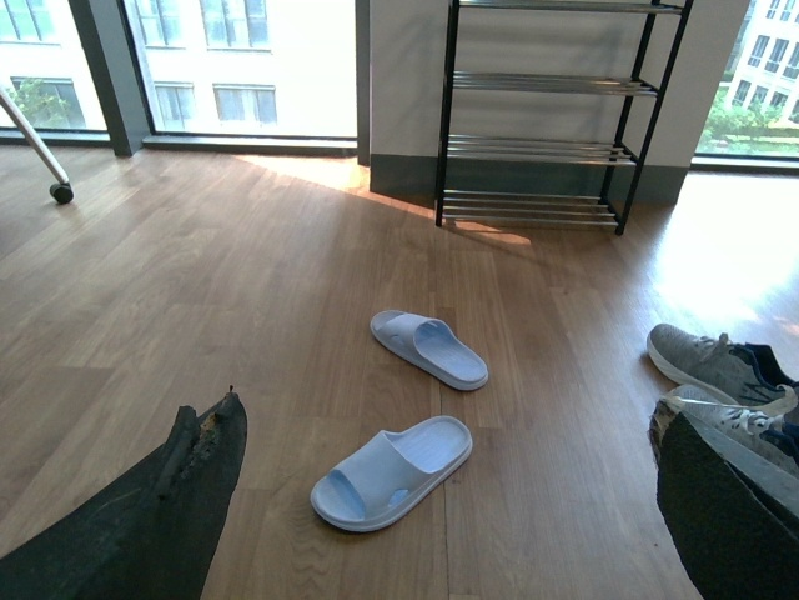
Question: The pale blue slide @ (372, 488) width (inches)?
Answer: 3.9 in

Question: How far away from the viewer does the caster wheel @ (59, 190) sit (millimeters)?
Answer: 1433 mm

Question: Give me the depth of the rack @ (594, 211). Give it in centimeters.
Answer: 145.4 cm

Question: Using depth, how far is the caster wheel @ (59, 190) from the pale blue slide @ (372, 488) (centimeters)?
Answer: 137.6 cm

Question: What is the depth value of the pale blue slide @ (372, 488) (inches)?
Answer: 24.1 in

